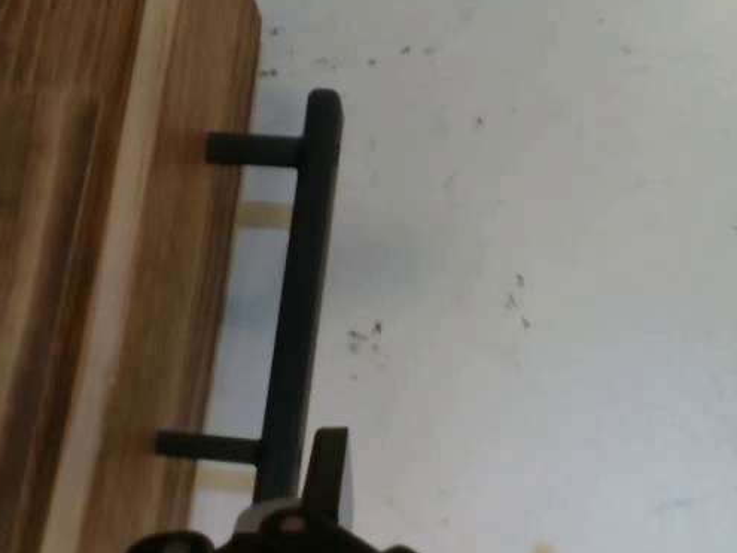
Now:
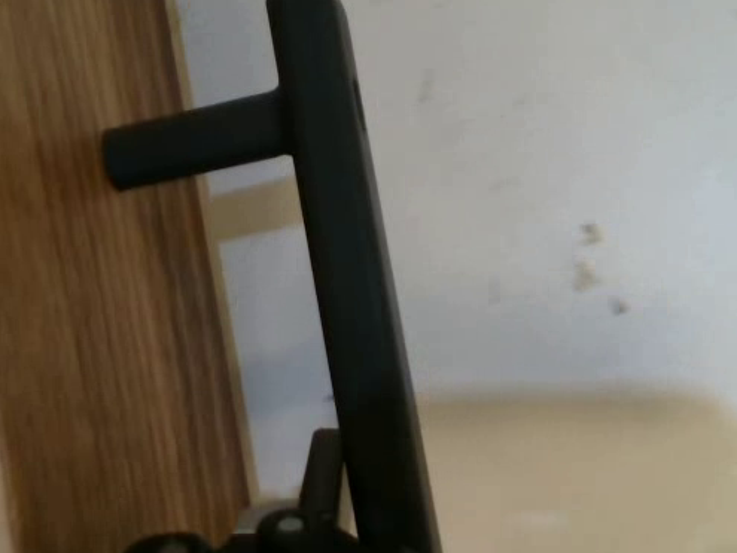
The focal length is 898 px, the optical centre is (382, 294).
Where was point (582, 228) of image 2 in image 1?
[517, 276]
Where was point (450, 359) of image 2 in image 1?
[424, 328]
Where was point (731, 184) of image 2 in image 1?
[602, 274]
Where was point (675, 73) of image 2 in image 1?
[587, 210]
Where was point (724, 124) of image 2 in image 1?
[606, 242]
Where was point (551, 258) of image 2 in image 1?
[496, 288]
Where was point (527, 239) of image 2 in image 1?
[486, 274]
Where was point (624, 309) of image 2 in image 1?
[528, 325]
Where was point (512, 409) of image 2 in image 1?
[451, 364]
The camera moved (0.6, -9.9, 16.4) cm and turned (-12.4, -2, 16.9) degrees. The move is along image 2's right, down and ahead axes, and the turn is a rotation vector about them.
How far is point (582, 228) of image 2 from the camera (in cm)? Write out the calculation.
In image 1: (517, 276)
Lens distortion: small
Without the rotation = (517, 276) rotated by (12.4, 2, -16.9) degrees = (513, 34)
Shift in y = 34 - 228 = -194 px
Pixels from centre = 34 - 294 = -260 px
Depth = (focal length * move down - pixels from centre * move ahead) / shift = (898 * (-9.9) - (-260) * 16.4) / (-194) = (-8890.2 - (-4264)) / (-194) = -4626.2 / (-194) = 23.8 cm
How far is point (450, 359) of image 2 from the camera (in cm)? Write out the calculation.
In image 1: (424, 328)
Lens distortion: small
Without the rotation = (424, 328) rotated by (12.4, 2, -16.9) degrees = (435, 116)
Shift in y = 116 - 359 = -243 px
Pixels from centre = 116 - 294 = -178 px
Depth = (focal length * move down - pixels from centre * move ahead) / shift = (898 * (-9.9) - (-178) * 16.4) / (-243) = (-8890.2 - (-2919.2)) / (-243) = -5971 / (-243) = 24.6 cm
